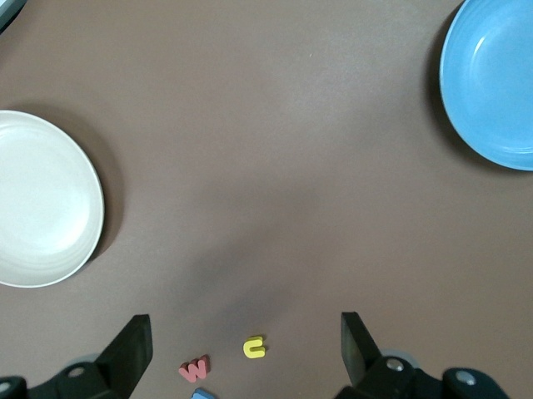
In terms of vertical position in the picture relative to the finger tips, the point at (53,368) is further down.
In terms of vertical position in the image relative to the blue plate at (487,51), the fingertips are further down.
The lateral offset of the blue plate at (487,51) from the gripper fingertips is 22.9 centimeters to the right.
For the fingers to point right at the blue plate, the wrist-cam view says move up.
